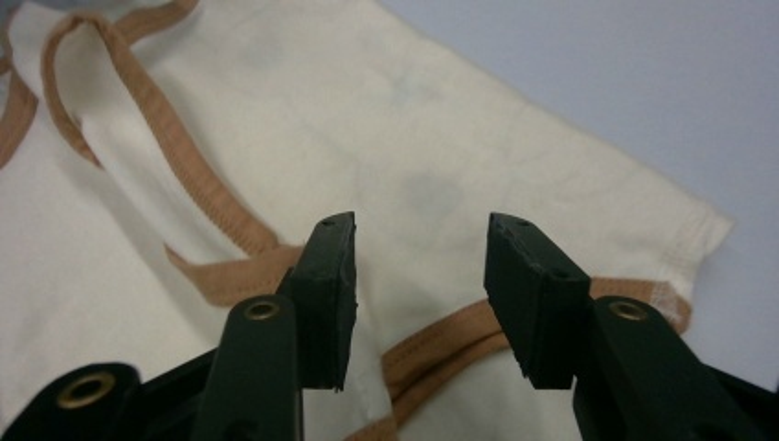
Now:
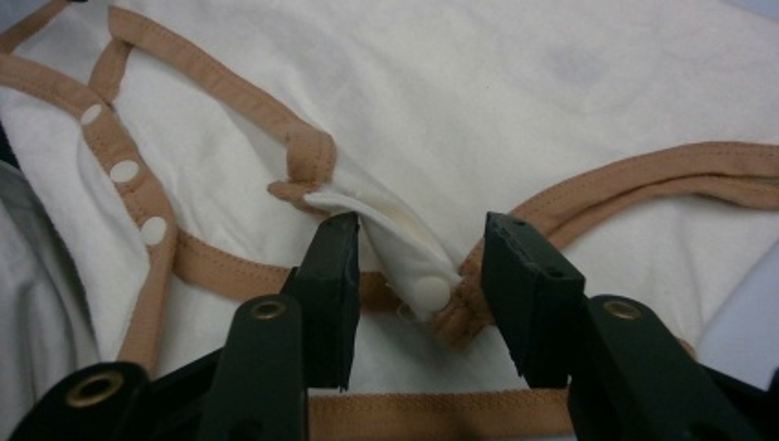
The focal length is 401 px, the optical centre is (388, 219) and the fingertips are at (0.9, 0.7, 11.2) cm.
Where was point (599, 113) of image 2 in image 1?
[452, 248]
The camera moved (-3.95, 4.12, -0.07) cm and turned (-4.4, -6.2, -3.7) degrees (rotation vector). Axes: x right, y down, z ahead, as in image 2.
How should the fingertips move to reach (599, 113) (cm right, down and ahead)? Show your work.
In image 1: (452, 248)
Lens distortion: small
Corrected for the turn = (452, 248) rotated by (4.4, 6.2, 3.7) degrees = (496, 223)
Shift in y = 223 - 113 = 110 px
Pixels from centre = 223 - 219 = 4 px
Depth = (focal length × move down - pixels from centre × move ahead) / shift = (401 × 4.12 - 4 × (-0.07)) / 110 = (1652.12 - (-0.28)) / 110 = 1652.4 / 110 = 15.0 cm
Right of the camera = (x - centre x) × depth / focal length = (599 - 388) × 15.0 / 401 = 7.9 cm
Down from the camera = (y - centre y) × depth / focal length = (113 - 219) × 15.0 / 401 = -4.0 cm
Offset = (right, down, depth) - fingertips = (7.9, -4.0, 15.0) - (0.9, 0.7, 11.2) = (7.0, -4.7, 3.8) cm
Is that point where the fingertips would close? no
